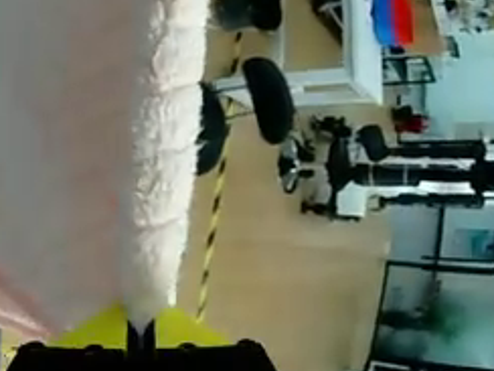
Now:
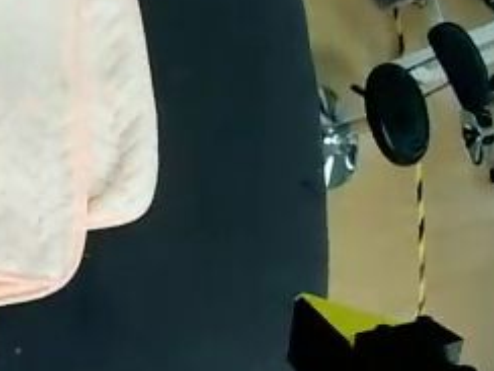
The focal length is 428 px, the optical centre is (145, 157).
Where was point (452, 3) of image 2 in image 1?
[303, 41]
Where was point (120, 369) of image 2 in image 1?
out of view
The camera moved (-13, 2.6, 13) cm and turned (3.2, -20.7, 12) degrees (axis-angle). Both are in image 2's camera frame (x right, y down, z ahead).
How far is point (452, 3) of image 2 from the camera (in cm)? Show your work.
Match in image 1: (303, 41)
Lens distortion: too large to triangulate
Depth: about 187.5 cm
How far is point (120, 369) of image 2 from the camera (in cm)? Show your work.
Match in image 1: out of view, so can't triangulate
Depth: about 29.7 cm
